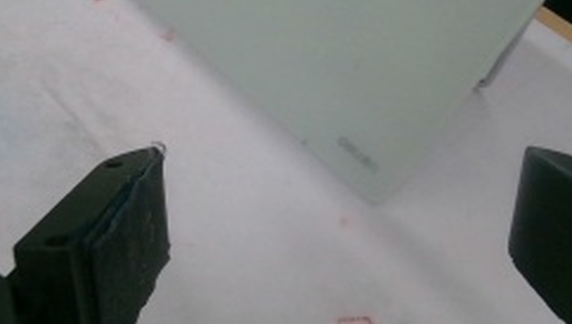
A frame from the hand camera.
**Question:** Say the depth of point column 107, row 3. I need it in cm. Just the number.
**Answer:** 27.0

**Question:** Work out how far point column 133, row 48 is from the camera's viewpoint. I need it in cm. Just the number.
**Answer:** 25.1

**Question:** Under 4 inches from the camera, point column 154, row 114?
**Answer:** no

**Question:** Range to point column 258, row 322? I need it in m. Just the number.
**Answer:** 0.173

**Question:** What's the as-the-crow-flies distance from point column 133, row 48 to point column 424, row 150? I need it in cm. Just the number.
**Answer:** 14.6

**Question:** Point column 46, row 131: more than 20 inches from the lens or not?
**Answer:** no

